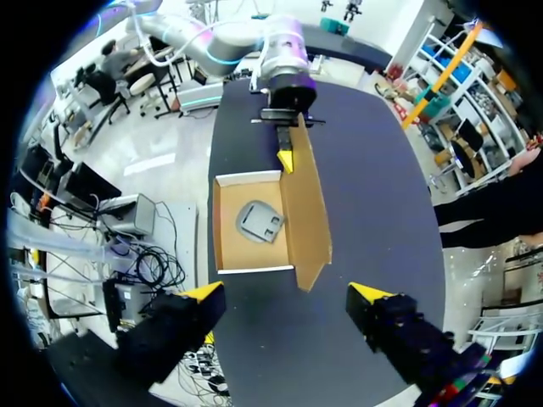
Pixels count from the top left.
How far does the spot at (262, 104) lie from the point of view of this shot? 482 mm
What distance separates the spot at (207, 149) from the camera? 1270 mm
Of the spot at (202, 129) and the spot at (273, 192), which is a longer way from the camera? The spot at (202, 129)
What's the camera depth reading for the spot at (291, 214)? 319 mm
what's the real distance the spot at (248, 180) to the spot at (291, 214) 131 mm
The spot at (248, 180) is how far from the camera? 376 mm
